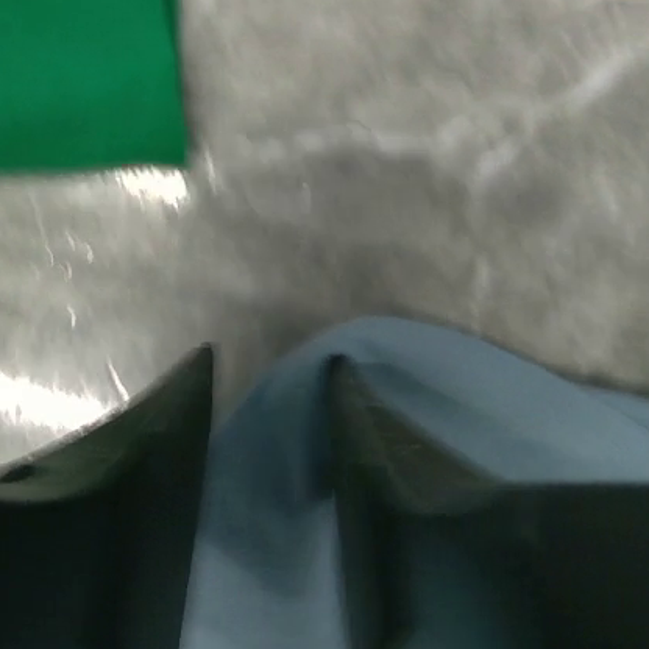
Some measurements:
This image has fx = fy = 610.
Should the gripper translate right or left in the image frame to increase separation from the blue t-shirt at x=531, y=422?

Left

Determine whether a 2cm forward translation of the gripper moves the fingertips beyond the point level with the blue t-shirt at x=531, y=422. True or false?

True

